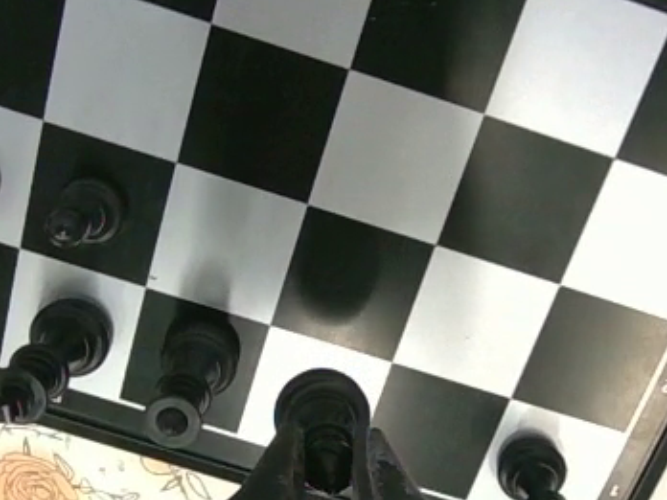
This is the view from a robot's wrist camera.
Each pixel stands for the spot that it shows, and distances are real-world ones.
**Question:** What's the length of the vector from the point at 236,466 to the point at 8,265? Use a full sentence.
**Answer:** Measured point to point, the point at 236,466 and the point at 8,265 are 76 millimeters apart.

**Question:** Along the viewing direction, how far away is the point at 46,43? Use a full sentence.
**Answer:** The range from the camera to the point at 46,43 is 188 millimeters.

**Question:** How far back from the lens is the point at 236,466? Use a full sentence.
**Answer:** The camera sees the point at 236,466 at a depth of 214 millimeters.

**Question:** How far into the scene is the point at 127,184, counting from the camera? Use a full sentence.
**Answer:** The range from the camera to the point at 127,184 is 195 millimeters.

**Question:** Give me the range from the camera to the point at 652,340. Use a full sentence.
**Answer:** From the viewpoint of this photo, the point at 652,340 is 201 millimeters away.

**Question:** distance from camera to the point at 8,265? Use a full sentence.
**Answer:** The range from the camera to the point at 8,265 is 201 millimeters.

